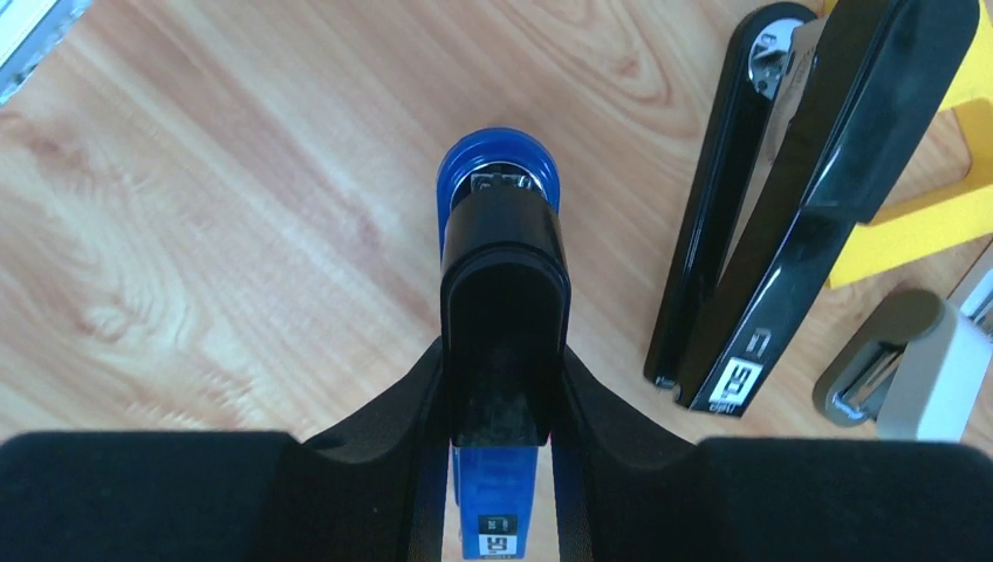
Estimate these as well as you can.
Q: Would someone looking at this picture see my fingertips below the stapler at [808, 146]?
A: yes
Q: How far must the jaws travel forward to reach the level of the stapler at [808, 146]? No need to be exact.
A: 0.04 meters
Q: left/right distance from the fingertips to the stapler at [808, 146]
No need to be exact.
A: right 0.09 meters
